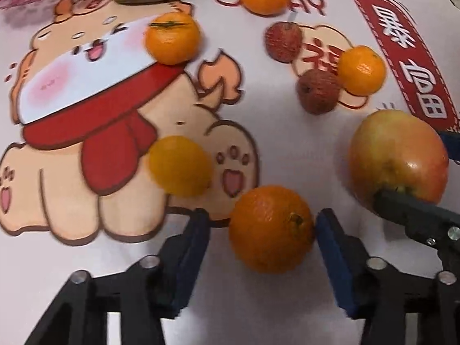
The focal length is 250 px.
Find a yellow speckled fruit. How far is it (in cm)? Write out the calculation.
Position in the image: (180, 167)
Endpoints: (149, 166), (212, 166)
Span in pixels = 212 − 149 = 63 px
Real span ≈ 3.3 cm
Distance = focal length × real span / span in pixels = 250 × 3.3 / 63 = 13.1 cm
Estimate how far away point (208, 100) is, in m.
0.16
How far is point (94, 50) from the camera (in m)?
0.16
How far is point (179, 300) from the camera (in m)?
0.07
